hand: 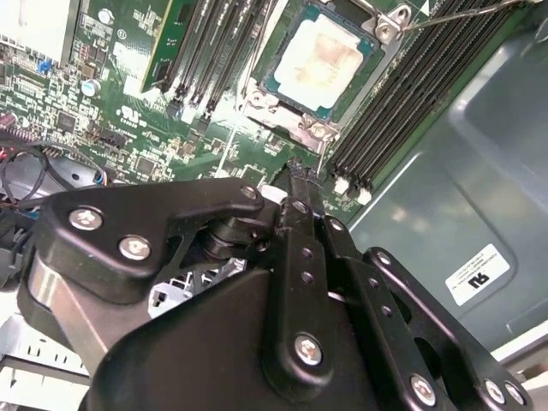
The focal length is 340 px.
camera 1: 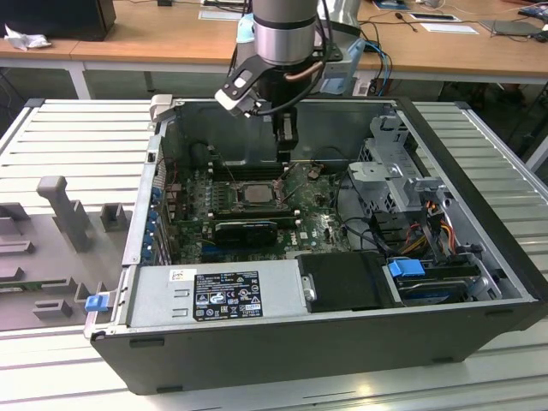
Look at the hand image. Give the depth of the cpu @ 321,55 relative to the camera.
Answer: 0.198 m
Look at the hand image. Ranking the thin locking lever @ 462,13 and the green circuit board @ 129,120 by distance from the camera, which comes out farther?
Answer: The green circuit board
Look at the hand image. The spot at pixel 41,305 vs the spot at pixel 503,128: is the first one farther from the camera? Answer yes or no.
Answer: No
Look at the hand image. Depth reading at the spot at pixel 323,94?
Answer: 0.211 m
